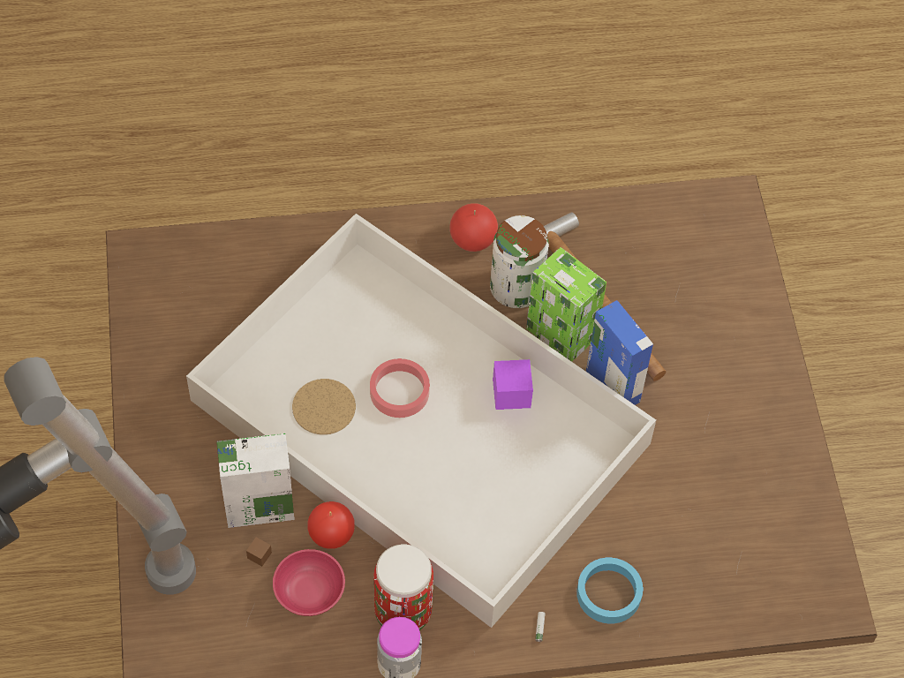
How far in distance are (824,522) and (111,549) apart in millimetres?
1426

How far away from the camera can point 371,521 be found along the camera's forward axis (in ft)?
9.198

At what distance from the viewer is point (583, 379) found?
2932 millimetres

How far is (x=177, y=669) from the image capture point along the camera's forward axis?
2.728 meters

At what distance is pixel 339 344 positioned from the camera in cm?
302.3

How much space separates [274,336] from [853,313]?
145.2 centimetres

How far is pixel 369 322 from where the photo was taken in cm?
304.7

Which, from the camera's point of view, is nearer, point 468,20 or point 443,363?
point 443,363

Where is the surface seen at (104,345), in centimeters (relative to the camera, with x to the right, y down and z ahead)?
(-70.7, 1.3, 385.7)

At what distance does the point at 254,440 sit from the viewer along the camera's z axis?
274.3cm

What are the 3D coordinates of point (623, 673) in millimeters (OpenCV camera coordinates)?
(319, 620, 3514)

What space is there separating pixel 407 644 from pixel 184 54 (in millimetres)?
2016

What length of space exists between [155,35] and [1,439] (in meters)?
1.070

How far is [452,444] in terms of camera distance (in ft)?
9.624

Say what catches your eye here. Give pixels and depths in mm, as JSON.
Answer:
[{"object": "jar", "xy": [403, 585], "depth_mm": 2652}]

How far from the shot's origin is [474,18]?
435.0 cm

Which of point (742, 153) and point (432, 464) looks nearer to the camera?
point (432, 464)

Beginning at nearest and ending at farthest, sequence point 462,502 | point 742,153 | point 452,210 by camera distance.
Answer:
point 462,502
point 452,210
point 742,153
